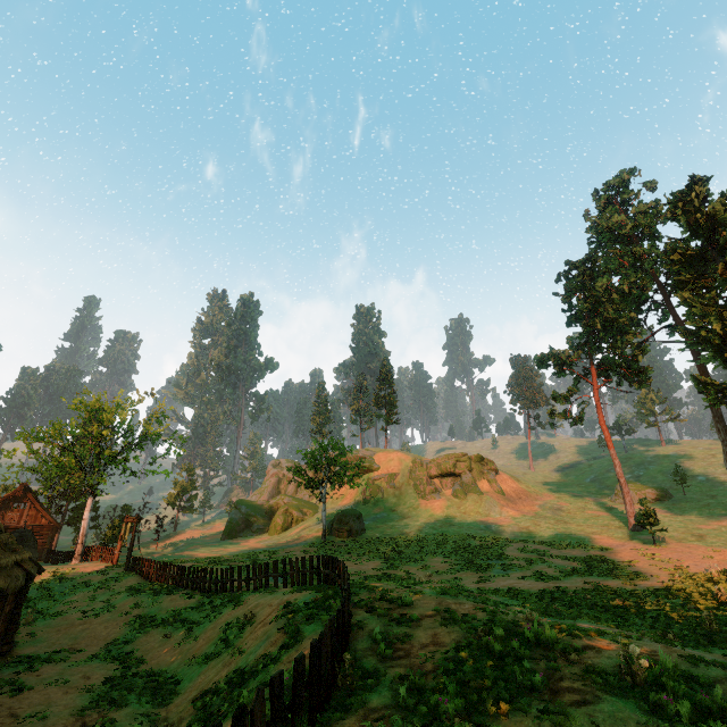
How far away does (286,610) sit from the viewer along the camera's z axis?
13.3 metres

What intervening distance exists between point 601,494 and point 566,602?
4215 cm

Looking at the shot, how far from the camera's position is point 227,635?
48.0 feet

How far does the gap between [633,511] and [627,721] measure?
36958 millimetres

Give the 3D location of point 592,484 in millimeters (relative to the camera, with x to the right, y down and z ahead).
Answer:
(36010, 19033, 57188)

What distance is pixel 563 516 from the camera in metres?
41.3

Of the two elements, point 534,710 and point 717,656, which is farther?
point 717,656

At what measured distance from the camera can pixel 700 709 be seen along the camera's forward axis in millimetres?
6148

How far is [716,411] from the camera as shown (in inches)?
1494

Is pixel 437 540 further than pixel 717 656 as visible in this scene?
Yes

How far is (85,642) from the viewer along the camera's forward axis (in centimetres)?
1772

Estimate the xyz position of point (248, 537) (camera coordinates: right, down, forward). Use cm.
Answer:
(-1531, 2316, 4828)

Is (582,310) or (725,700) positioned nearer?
(725,700)

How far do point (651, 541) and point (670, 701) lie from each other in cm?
3263

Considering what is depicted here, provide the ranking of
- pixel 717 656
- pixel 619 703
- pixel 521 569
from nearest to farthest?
pixel 619 703 < pixel 717 656 < pixel 521 569

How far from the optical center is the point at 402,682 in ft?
25.3

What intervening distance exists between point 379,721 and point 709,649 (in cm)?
1154

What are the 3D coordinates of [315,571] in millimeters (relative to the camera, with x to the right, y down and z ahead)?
(-2256, 9739, 16984)

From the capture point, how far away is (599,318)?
40250 mm

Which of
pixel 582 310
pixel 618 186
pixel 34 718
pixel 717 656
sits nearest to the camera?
pixel 717 656

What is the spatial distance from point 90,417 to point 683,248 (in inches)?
2396

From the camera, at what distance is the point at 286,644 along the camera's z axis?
10539mm

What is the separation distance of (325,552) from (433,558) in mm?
9521
